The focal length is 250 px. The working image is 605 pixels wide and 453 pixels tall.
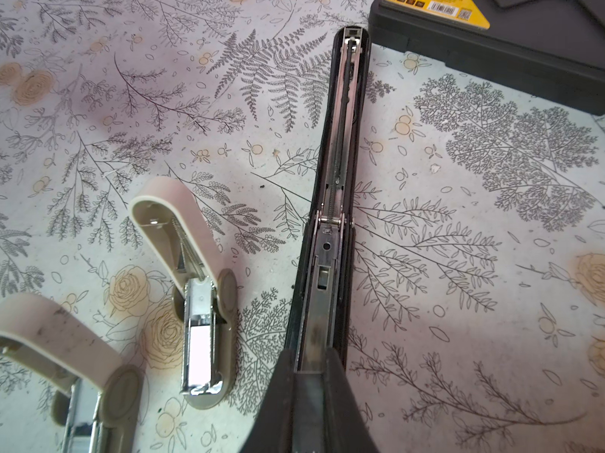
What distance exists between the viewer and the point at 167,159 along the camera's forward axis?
0.197 m

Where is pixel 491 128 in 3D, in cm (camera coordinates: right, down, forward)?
(13.4, -6.5, 17.5)

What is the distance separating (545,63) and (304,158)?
0.555 ft

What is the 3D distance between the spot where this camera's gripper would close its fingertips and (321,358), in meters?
0.024

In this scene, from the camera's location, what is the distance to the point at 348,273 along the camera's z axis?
0.140 metres

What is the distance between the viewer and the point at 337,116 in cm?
15.9

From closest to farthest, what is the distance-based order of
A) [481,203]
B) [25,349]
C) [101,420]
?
[25,349], [101,420], [481,203]

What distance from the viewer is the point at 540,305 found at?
0.453ft

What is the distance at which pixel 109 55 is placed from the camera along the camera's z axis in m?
0.242

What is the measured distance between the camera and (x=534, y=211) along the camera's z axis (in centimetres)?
15.4

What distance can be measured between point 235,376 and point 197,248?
7.4 centimetres

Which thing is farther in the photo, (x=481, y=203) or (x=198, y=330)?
(x=481, y=203)

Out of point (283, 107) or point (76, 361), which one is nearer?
point (76, 361)

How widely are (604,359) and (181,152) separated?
0.929ft

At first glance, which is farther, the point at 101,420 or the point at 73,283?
the point at 73,283

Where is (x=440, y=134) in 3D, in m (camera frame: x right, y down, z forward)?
(0.099, -0.062, 0.178)

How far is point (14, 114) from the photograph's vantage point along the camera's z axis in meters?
0.231

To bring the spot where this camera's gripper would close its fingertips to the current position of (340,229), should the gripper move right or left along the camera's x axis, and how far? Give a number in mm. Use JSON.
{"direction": "right", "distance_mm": 19}

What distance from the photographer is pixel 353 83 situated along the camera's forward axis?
6.53 inches

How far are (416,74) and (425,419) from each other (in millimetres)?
217

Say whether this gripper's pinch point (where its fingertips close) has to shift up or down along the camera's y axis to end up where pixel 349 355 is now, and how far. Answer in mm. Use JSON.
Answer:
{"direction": "down", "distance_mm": 19}

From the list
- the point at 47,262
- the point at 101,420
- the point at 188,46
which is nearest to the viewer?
the point at 101,420

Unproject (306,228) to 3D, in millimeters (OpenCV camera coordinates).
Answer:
(3, 1, 158)

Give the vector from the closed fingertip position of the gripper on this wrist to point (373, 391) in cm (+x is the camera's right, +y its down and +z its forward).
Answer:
(3.6, 3.3, 4.0)

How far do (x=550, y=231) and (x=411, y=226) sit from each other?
0.268 ft

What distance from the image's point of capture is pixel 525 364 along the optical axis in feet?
0.429

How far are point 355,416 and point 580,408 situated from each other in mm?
142
